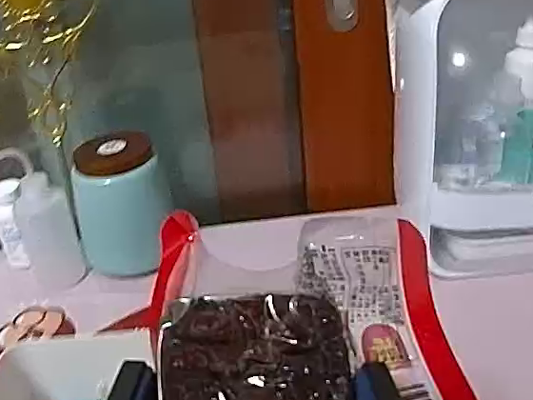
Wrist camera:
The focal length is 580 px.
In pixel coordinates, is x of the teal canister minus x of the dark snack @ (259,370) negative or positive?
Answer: Negative.
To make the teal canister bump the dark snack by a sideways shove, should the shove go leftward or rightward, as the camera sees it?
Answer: Rightward.
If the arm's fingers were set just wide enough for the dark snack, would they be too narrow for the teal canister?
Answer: Yes.
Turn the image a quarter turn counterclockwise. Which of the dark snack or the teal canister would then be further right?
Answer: The dark snack.
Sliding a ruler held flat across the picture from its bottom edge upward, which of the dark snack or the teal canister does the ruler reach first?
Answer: The dark snack.
